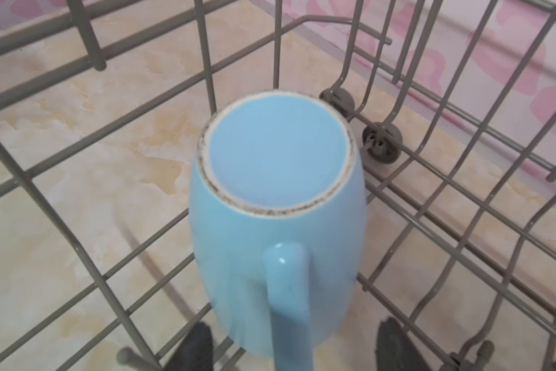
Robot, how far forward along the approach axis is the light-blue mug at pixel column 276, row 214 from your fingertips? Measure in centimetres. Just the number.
2.7
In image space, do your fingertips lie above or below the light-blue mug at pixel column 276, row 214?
Below.
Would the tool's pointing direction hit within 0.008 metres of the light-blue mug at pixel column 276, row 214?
No.
